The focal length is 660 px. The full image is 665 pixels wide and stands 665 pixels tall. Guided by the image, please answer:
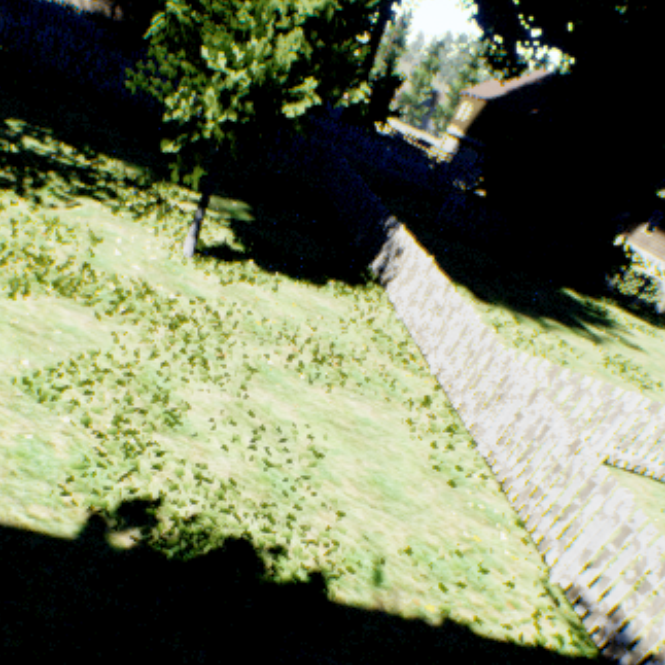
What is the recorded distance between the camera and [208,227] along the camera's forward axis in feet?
46.6

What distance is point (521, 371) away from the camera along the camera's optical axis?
30.5 ft

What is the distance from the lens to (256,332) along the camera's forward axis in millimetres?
10020

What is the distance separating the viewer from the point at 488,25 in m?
46.3

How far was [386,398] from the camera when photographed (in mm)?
9898

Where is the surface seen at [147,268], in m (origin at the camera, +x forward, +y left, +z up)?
(10.64, 3.00, 0.98)

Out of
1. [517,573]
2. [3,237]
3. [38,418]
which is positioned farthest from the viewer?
[3,237]

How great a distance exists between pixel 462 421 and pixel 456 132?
69596 millimetres

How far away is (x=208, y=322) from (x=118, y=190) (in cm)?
662

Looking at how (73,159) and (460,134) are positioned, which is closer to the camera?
(73,159)

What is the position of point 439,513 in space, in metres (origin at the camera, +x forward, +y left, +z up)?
(7.58, -1.23, -2.13)

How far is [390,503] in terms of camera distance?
731cm

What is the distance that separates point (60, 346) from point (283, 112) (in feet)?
16.1

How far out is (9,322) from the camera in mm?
7343

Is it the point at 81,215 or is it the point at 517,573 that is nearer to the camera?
the point at 517,573

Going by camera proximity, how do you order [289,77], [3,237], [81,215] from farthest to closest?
[81,215]
[289,77]
[3,237]

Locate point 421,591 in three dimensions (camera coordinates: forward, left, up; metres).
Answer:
(6.09, -0.84, -2.49)

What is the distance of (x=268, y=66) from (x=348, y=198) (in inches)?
435

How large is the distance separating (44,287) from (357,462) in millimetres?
4608

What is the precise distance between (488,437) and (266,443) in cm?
359

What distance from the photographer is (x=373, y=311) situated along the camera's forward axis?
45.0ft

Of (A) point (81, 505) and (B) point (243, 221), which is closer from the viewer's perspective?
(A) point (81, 505)

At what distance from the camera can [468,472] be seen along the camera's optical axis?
29.1ft
